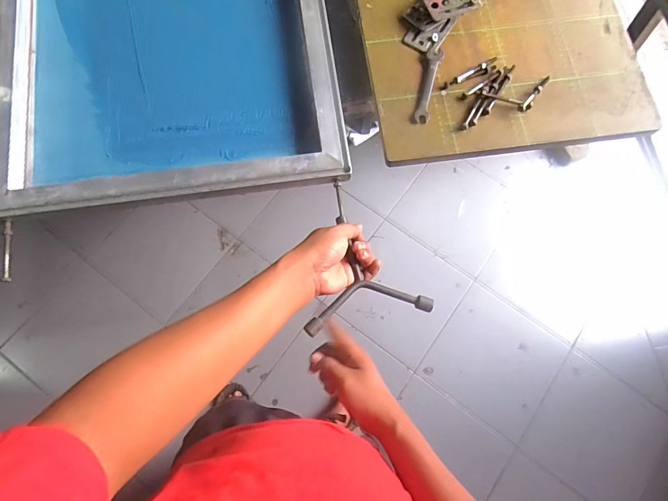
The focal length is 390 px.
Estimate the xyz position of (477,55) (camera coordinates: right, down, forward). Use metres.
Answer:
(0.211, -0.286, 0.569)

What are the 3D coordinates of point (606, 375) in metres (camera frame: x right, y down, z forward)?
(0.901, 0.413, 1.284)

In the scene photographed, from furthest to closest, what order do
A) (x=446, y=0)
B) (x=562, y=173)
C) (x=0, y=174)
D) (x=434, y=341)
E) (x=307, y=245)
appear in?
(x=562, y=173)
(x=434, y=341)
(x=446, y=0)
(x=0, y=174)
(x=307, y=245)

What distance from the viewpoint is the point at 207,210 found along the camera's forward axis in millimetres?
1440

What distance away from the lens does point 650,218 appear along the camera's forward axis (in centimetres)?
140.4

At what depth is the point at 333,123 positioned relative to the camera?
1.684 ft

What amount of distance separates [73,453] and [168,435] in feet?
0.256

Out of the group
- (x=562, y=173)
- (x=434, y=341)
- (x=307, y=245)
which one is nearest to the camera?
(x=307, y=245)

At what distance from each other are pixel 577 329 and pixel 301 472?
140.1 cm

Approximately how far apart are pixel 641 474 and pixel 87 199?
1.654 meters

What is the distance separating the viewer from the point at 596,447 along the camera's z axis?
1.276 metres

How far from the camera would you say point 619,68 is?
562mm

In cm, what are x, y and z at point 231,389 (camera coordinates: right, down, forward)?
(-34.6, 46.8, 130.5)

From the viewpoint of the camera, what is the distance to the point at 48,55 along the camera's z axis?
0.548m

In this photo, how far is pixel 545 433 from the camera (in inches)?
52.20

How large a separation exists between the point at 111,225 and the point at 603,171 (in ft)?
6.027

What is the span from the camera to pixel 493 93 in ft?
1.788

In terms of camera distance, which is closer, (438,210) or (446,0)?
(446,0)

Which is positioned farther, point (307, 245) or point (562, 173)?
point (562, 173)

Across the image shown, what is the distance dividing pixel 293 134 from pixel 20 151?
35.7 cm

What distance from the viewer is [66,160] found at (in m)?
0.507

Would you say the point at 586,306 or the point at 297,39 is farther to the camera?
the point at 586,306

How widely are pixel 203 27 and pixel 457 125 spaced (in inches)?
17.81
